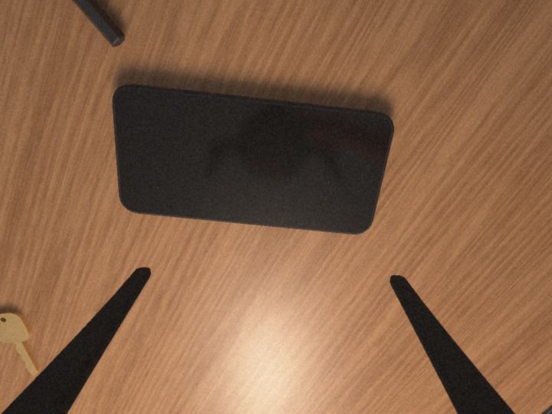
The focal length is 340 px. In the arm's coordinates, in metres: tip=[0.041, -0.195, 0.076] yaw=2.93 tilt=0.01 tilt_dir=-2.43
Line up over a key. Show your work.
Key: at (18, 335)
Spot straight below the gripper: (272, 211)
Error right in the image ≈ -0.182 m
Error up in the image ≈ -0.107 m
Image right, in the arm's axes = (cos(yaw), sin(yaw)) = (cos(2.93), sin(2.93)) = (-0.978, 0.210)
Image up, in the arm's axes = (-sin(yaw), cos(yaw)) = (-0.210, -0.978)
Move = error right × image right + error up × image up = -0.182 × (-0.978, 0.210) + (-0.107) × (-0.210, -0.978) = (0.200, 0.066) m
Goal = tip + move = (0.041, -0.195) + (0.200, 0.066) = (0.241, -0.129) m
Distance to move = √(0.200² + 0.066²) = 0.211 m
Already lined up (within 0.02 m)? 0.211 ≥ 0.02, so no
